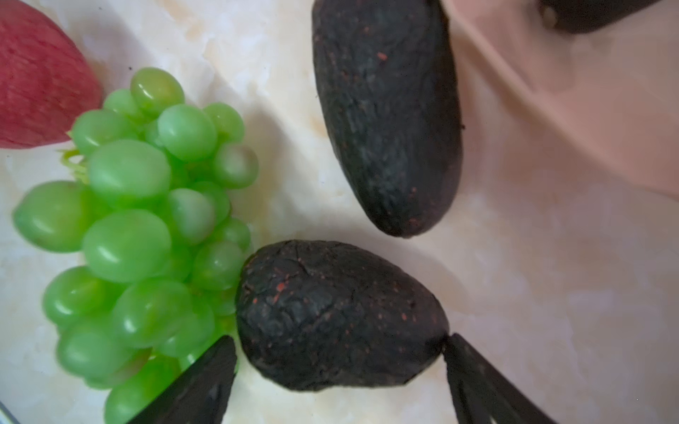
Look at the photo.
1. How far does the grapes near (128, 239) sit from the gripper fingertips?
0.077 metres
